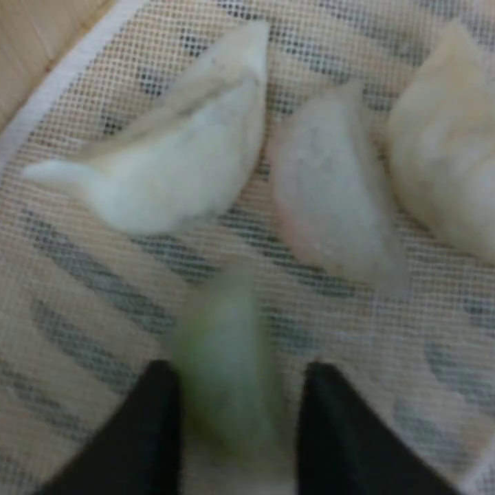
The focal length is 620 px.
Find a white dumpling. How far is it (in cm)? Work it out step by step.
Pixel: (177, 166)
Edges: (150, 109), (220, 213)
Span in the image = √((220 - 150)² + (213 - 109)²) = 125 px
Real span ≈ 2.5 cm
Distance = focal length · real span / span in the image = 620 · 2.5 / 125 = 12.4 cm
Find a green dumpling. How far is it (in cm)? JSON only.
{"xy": [222, 344], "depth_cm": 11.2}
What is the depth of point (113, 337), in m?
0.118
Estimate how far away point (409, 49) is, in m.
0.137
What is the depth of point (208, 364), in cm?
11.1
